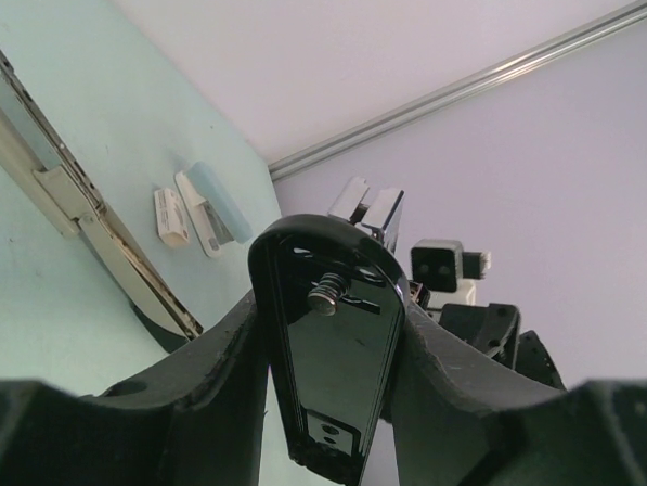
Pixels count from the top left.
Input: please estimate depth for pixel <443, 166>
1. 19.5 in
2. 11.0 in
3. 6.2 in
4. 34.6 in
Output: 4. 34.6 in
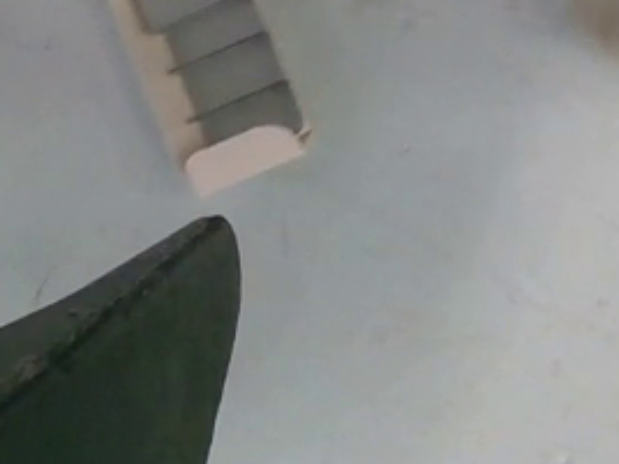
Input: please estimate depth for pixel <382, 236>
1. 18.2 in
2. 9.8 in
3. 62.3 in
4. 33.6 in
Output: 2. 9.8 in
